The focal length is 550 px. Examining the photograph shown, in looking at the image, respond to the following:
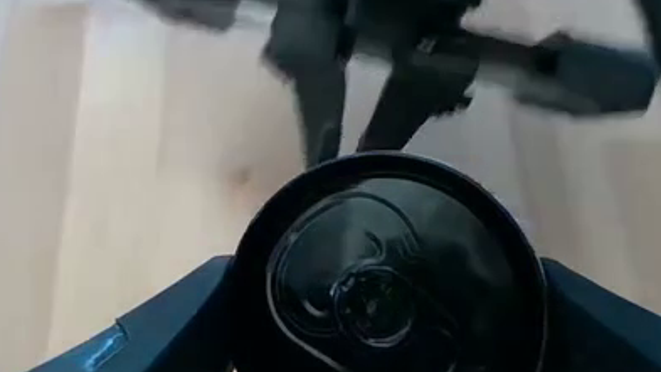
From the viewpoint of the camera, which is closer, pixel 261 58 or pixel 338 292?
pixel 338 292

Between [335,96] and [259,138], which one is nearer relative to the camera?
[335,96]

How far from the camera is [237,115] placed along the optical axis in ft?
0.982

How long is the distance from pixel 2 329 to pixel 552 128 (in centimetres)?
30.0

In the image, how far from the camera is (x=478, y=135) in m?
0.303

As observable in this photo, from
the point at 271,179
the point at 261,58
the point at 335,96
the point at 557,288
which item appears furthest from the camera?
the point at 261,58

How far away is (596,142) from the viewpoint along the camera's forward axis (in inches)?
12.04

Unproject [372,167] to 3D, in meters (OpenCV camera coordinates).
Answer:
(0.007, -0.003, 0.099)

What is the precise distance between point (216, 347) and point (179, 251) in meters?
0.187

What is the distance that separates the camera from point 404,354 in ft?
0.310

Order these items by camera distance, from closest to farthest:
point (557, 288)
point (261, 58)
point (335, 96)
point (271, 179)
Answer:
point (557, 288)
point (335, 96)
point (271, 179)
point (261, 58)

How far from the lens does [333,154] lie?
0.206 m

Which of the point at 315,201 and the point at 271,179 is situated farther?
the point at 271,179

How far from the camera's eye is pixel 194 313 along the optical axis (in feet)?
0.260

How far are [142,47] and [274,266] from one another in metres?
0.255

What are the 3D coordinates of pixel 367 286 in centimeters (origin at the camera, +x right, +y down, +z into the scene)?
(0.6, 1.8, 9.6)

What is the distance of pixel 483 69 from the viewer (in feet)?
0.625

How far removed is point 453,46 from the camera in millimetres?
190

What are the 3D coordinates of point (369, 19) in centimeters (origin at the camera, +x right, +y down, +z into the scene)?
(1.3, -5.6, 18.5)

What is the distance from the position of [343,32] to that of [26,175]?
19.3 centimetres

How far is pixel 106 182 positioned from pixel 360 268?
221 millimetres

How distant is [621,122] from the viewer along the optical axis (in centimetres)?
31.2

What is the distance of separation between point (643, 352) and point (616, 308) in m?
0.014
